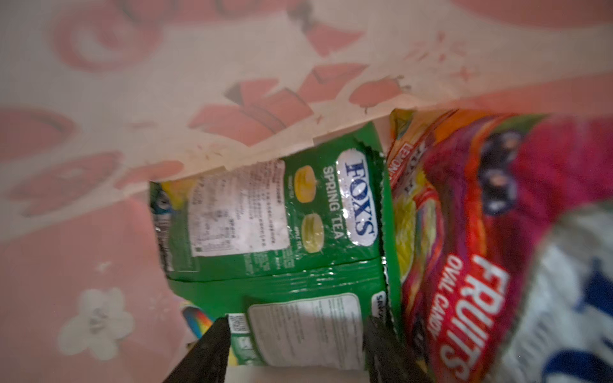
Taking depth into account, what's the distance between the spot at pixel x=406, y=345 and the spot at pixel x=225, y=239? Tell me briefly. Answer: Estimated: 87 mm.
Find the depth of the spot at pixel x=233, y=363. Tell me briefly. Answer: 111 mm or so.
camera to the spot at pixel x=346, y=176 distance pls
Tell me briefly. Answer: 91 mm or so.
